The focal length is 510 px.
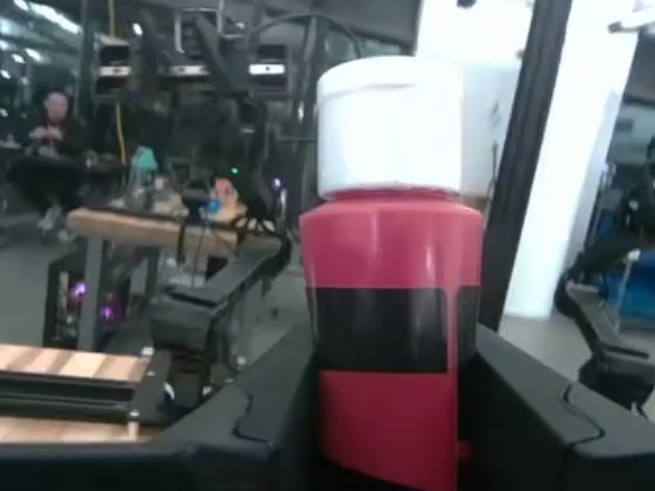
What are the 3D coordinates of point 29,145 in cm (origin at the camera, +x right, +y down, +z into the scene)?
(-228.8, -76.7, 397.0)

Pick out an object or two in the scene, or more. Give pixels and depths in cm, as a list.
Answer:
- red white-capped paint bottle [392,279]: 8.1 cm

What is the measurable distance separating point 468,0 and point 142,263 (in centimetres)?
313.2

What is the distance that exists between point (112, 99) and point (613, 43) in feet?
13.29

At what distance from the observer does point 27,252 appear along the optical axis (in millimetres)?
3852

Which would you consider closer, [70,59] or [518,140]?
[518,140]

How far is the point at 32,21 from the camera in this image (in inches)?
151.81

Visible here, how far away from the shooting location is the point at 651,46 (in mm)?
4177

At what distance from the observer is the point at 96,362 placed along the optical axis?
2.450ft

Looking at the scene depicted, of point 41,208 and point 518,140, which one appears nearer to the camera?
point 518,140

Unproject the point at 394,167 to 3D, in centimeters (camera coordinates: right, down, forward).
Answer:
(1.1, -1.3, 8.3)

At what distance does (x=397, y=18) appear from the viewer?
4.26 m

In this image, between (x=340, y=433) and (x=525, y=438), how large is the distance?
0.097 feet

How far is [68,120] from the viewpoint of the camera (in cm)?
398.6

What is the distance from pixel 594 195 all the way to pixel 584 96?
0.78 metres

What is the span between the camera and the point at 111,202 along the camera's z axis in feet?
6.75

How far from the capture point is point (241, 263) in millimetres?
755

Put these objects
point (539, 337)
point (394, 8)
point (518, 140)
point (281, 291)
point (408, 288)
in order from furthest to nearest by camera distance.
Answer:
1. point (394, 8)
2. point (539, 337)
3. point (281, 291)
4. point (518, 140)
5. point (408, 288)
